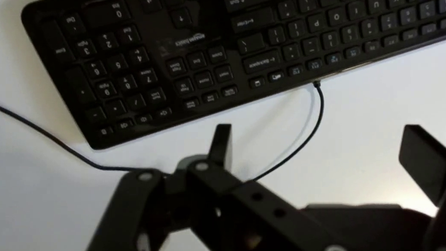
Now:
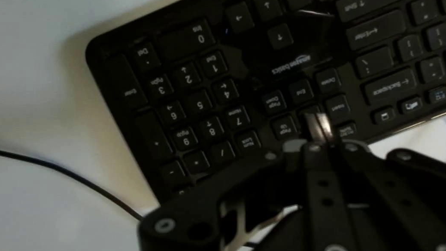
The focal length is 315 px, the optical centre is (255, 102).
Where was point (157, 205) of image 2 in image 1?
[85, 142]
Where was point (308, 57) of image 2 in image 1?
[203, 35]
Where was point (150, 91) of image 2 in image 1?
[77, 51]
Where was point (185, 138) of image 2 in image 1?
[106, 89]
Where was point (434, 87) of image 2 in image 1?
[293, 65]
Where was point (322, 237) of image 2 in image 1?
on the gripper
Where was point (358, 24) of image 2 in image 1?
[239, 14]
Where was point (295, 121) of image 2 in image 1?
[192, 82]
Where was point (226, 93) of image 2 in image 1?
[139, 57]
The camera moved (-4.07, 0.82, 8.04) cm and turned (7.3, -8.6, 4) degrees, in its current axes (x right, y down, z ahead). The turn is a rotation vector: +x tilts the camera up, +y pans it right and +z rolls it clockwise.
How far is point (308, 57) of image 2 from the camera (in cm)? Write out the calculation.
Same point in image 1: (203, 35)
Lens distortion: small
Corrected for the turn = (203, 35) rotated by (-7.3, 8.6, -4) degrees = (248, 79)
Parallax in x = 248 - 308 = -60 px
Pixels from centre = 248 - 255 = -7 px
Depth = (focal length * move right - pixels from centre * move ahead) / parallax = (315 * (-4.07) - (-7) * 8.04) / (-60) = (-1282.05 - (-56.28)) / (-60) = -1225.77 / (-60) = 20.4 cm
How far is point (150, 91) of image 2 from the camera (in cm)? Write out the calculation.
Same point in image 1: (77, 51)
Lens distortion: small
Corrected for the turn = (77, 51) rotated by (-7.3, 8.6, -4) degrees = (135, 104)
Parallax in x = 135 - 150 = -15 px
Pixels from centre = 135 - 255 = -120 px
Depth = (focal length * move right - pixels from centre * move ahead) / parallax = (315 * (-4.07) - (-120) * 8.04) / (-15) = (-1282.05 - (-964.8)) / (-15) = -317.25 / (-15) = 21.1 cm
